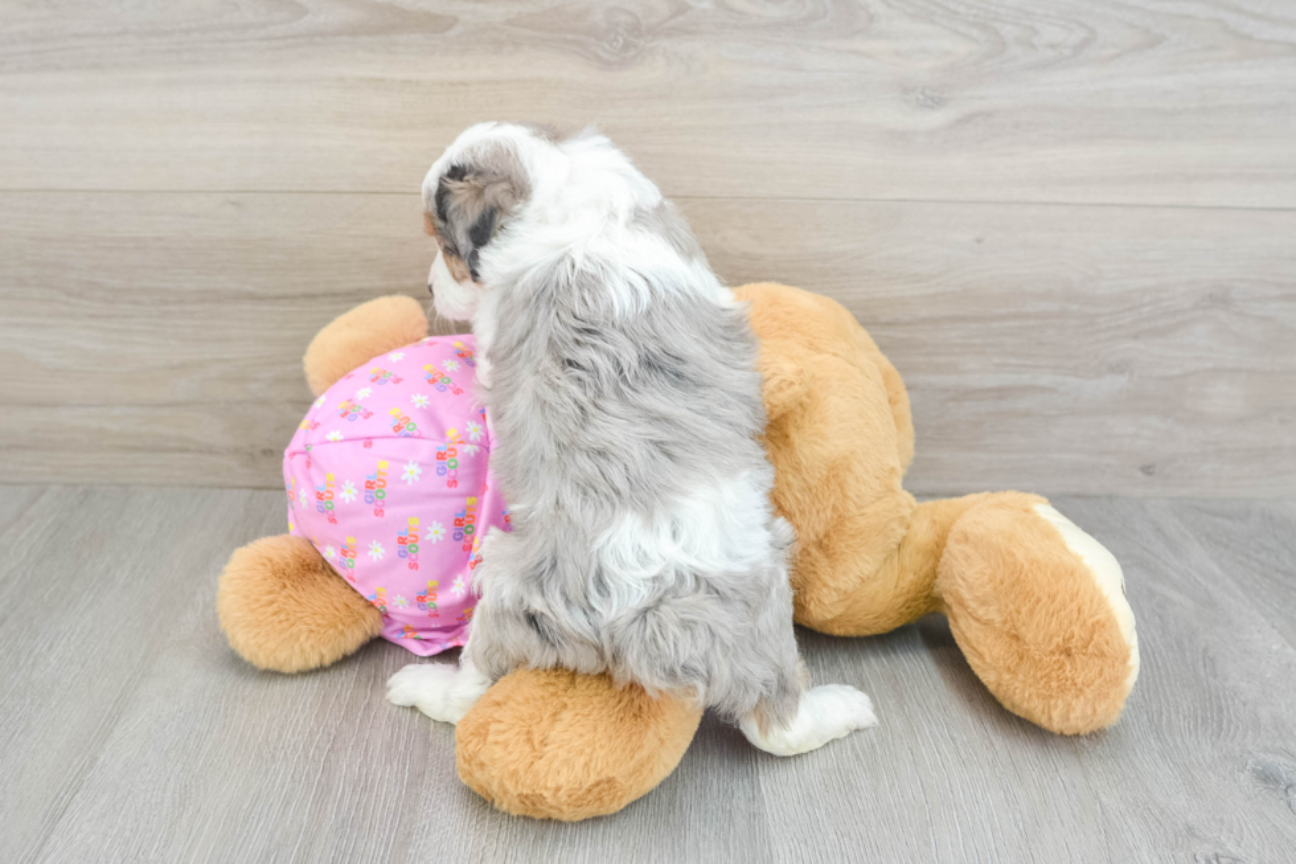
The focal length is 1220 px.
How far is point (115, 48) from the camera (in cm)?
72.5
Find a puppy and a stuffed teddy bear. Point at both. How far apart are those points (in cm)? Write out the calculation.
Puppy: pixel (616, 446), depth: about 55.3 cm
Stuffed teddy bear: pixel (840, 576), depth: about 65.4 cm
Gap across the image: about 13.7 cm
Depth gap = 65.4 - 55.3 = 10.1 cm
Distance = sqrt(gap across the image^2 + depth gap^2) = sqrt(13.7^2 + 10.1^2) = 17.0 cm
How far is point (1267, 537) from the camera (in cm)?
82.0
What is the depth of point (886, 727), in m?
0.64
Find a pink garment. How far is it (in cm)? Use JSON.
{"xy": [400, 487], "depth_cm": 63.2}
